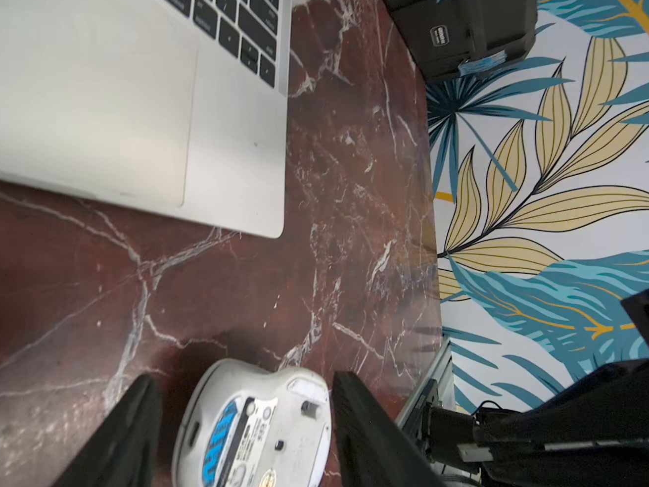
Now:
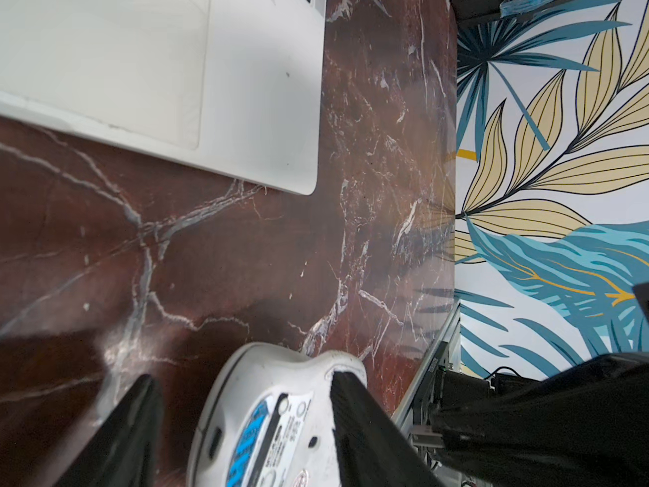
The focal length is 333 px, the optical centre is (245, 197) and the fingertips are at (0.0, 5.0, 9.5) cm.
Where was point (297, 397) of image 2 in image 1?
[263, 402]
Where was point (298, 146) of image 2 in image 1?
[265, 199]
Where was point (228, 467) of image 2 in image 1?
[204, 454]
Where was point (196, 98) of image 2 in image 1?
[181, 169]
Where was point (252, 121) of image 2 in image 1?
[225, 182]
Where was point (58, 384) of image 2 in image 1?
[77, 381]
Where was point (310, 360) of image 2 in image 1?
[275, 373]
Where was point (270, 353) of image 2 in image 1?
[241, 366]
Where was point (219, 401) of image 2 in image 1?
[198, 401]
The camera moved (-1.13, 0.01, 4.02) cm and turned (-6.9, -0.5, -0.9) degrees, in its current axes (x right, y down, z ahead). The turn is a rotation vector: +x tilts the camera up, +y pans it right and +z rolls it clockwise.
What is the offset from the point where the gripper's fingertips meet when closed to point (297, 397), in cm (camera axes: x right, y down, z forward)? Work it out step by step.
Match in image 1: (263, 402)
Lens distortion: small
With the camera's turn undone = (263, 402) rotated by (6.9, 0.5, 0.9) degrees = (262, 351)
Shift in y = 351 - 397 = -46 px
Pixels from centre = 351 - 197 = 154 px
Depth = (focal length * move down - pixels from centre * move ahead) / shift = (333 * 0.01 - 154 * 4.02) / (-46) = (3.33 - 619.08) / (-46) = -615.75 / (-46) = 13.4 cm
Right of the camera ≈ 2.1 cm
Down from the camera ≈ 7.5 cm
From the fingertips = (right, down, depth) - fingertips = (2.1, 7.5, 13.4) - (0.0, 5.0, 9.5) = (2.1, 2.5, 3.9) cm
Between the fingers? no
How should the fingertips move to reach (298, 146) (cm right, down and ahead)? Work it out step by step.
Match in image 1: (265, 199)
Lens distortion: small
With the camera's turn undone = (265, 199) rotated by (6.9, 0.5, 0.9) degrees = (268, 159)
Shift in x = 268 - 298 = -30 px
Pixels from centre = 268 - 245 = 23 px
Depth = (focal length * move right - pixels from centre * move ahead) / shift = (333 * (-1.13) - 23 * 4.02) / (-30) = (-376.29 - 92.46) / (-30) = -468.75 / (-30) = 15.6 cm
Right of the camera = (x - centre x) * depth / focal length = (298 - 245) * 15.6 / 333 = 2.5 cm
Down from the camera = (y - centre y) * depth / focal length = (146 - 197) * 15.6 / 333 = -2.4 cm
From the fingertips = (right, down, depth) - fingertips = (2.5, -2.4, 15.6) - (0.0, 5.0, 9.5) = (2.5, -7.4, 6.1) cm
Between the fingers? no
